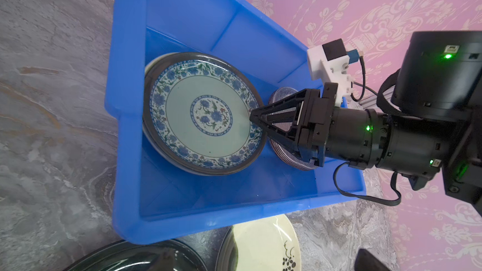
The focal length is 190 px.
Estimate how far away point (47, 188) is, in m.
0.154
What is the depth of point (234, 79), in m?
0.271
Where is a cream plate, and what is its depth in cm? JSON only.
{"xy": [258, 270], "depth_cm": 26.5}
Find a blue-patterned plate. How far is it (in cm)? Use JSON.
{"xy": [202, 98], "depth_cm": 24.2}
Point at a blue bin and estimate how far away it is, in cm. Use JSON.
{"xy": [169, 202], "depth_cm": 20.6}
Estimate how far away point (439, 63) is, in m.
0.140
